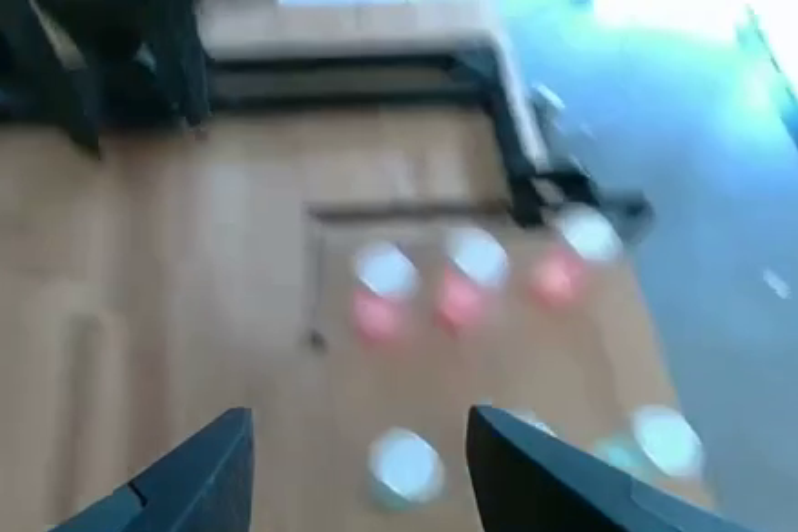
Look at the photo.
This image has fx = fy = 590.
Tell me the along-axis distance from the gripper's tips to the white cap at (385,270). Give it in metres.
0.187 metres
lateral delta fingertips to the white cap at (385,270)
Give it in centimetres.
2.4 centimetres to the right
